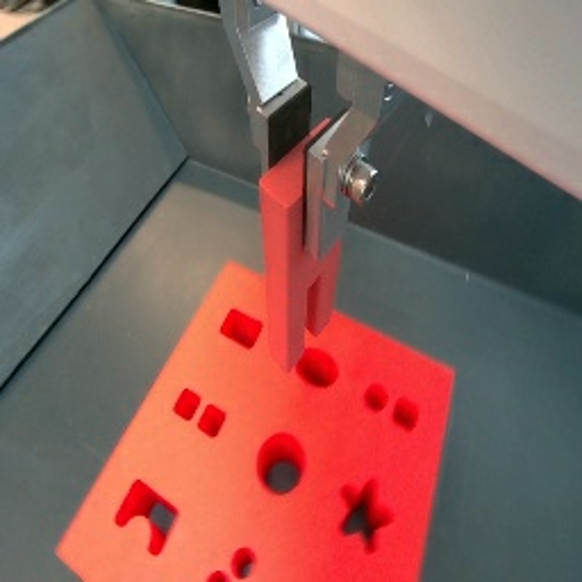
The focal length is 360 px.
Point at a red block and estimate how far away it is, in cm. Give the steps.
Pixel: (233, 464)
Opposite edges: (139, 410), (422, 552)
Size in the image = sqrt((422 - 139)^2 + (552 - 410)^2) = 317 px
Actual size: about 22.7 cm
Depth = focal length * actual size / size in the image = 360 * 22.7 / 317 = 25.8 cm
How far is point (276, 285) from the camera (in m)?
0.155
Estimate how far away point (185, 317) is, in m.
0.394
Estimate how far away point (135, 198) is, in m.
0.466
